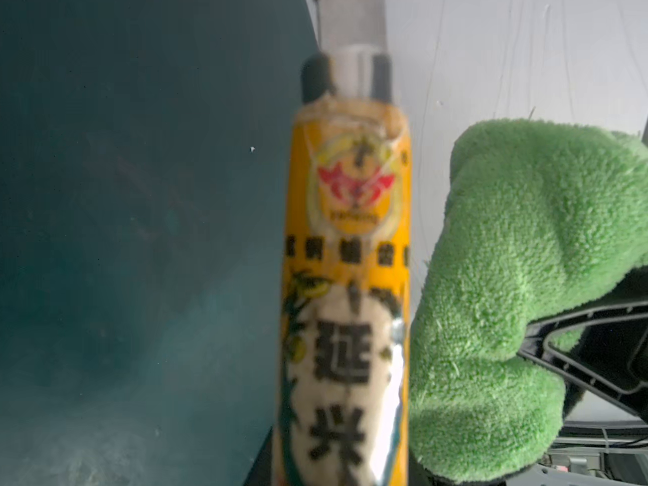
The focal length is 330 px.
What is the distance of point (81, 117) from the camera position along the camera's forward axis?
0.154m

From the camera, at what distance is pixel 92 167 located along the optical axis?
0.155 metres

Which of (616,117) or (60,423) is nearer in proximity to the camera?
(60,423)

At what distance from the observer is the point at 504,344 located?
11.4cm

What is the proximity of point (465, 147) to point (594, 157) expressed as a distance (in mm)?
44

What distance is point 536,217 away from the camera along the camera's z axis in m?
0.109

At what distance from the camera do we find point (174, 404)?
17.5 centimetres

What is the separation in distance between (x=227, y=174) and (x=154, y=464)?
0.559 ft

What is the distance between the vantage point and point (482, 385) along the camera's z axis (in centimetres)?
12.4

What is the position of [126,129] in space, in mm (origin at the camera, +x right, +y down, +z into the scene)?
(-101, -54, 175)

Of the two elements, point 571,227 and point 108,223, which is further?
point 108,223

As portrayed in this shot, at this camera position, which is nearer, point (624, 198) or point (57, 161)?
point (624, 198)

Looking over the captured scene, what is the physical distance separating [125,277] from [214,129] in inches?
4.85

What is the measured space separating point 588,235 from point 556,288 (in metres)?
0.019

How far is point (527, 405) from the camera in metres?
0.129

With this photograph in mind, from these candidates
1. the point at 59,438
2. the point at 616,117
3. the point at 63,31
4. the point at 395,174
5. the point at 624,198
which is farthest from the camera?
the point at 616,117

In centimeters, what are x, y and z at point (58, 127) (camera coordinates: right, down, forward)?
(-11.1, -4.5, 14.4)

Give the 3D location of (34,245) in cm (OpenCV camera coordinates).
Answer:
(-10.9, 0.1, 12.9)

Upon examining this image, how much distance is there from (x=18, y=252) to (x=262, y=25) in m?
0.309

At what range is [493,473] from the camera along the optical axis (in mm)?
129

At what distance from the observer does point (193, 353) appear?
0.192m

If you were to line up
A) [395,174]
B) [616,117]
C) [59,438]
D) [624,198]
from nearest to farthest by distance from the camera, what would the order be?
[395,174] → [624,198] → [59,438] → [616,117]
